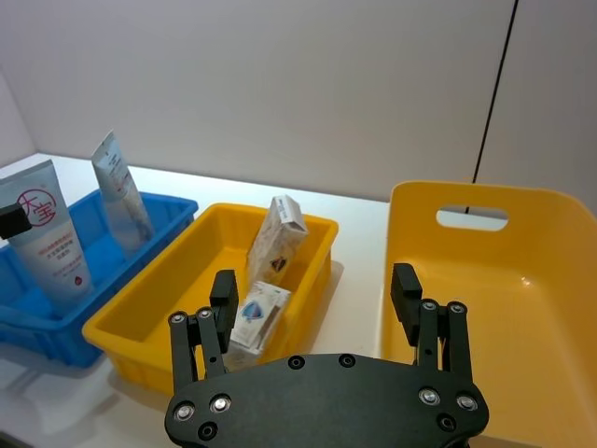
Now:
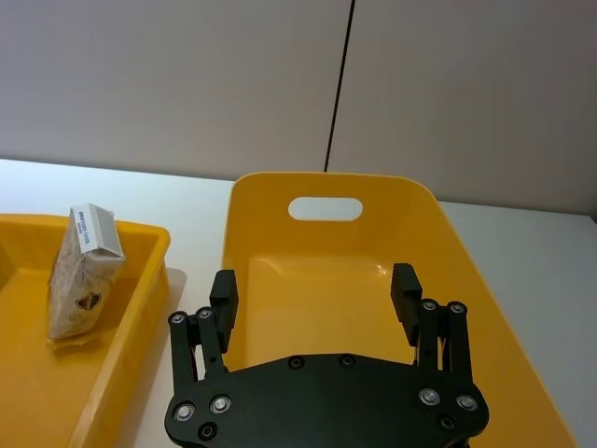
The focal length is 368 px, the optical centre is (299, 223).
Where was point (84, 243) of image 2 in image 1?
[283, 217]
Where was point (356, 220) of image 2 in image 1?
[501, 231]
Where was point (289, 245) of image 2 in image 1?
[434, 251]
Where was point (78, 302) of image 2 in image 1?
[272, 263]
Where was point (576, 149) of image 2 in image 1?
out of view
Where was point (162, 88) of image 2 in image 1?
[335, 123]
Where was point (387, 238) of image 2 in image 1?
[533, 252]
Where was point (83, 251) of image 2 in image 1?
[283, 222]
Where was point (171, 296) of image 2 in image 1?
[331, 280]
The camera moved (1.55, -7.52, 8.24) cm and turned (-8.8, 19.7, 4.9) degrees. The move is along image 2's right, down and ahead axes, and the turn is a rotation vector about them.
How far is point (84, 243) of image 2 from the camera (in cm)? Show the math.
Same point in image 1: (283, 217)
Lens distortion: small
Without the rotation = (283, 217) rotated by (8.8, -19.7, -4.9) degrees = (144, 164)
Disparity in y = 164 - 243 = -79 px
Pixels from centre = 164 - 223 = -59 px
Depth = (focal length · move down - pixels from centre · move ahead) / disparity = (368 · (-7.52) - (-59) · 8.24) / (-79) = (-2767.36 - (-486.16)) / (-79) = -2281.2 / (-79) = 28.9 cm
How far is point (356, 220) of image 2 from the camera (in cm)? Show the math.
Same point in image 1: (501, 231)
Lens distortion: small
Without the rotation = (501, 231) rotated by (8.8, -19.7, -4.9) degrees = (357, 166)
Disparity in y = 166 - 220 = -54 px
Pixels from centre = 166 - 223 = -57 px
Depth = (focal length · move down - pixels from centre · move ahead) / disparity = (368 · (-7.52) - (-57) · 8.24) / (-54) = (-2767.36 - (-469.68)) / (-54) = -2297.68 / (-54) = 42.5 cm
